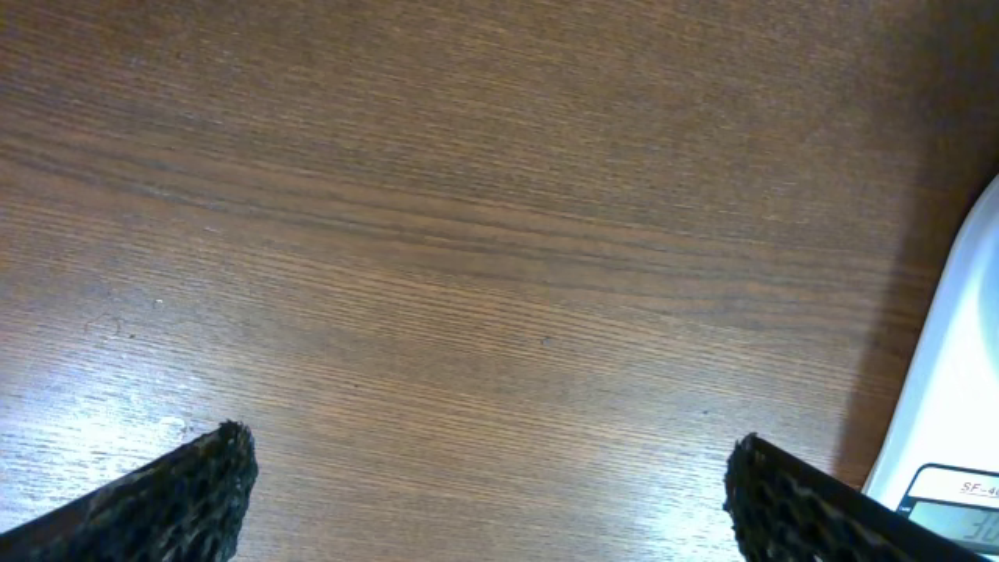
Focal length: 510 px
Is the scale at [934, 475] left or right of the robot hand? I'm going with right.
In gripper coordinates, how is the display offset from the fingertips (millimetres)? Roughly 204 mm right, 120 mm down and 81 mm forward.
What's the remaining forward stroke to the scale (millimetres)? Something like 85 mm.
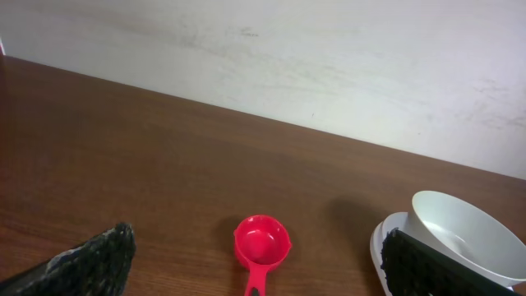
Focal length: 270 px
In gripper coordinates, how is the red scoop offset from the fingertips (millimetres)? Roughly 1 mm right, 155 mm down and 148 mm forward.
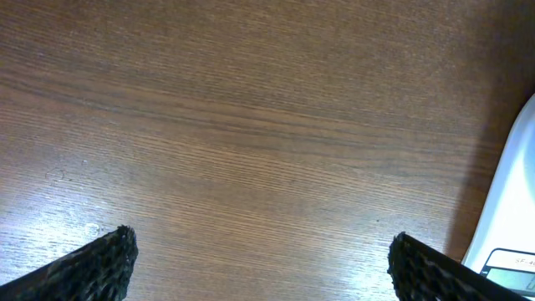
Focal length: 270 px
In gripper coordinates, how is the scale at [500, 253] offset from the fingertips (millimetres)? Roughly 184 mm right, 94 mm down and 85 mm forward.
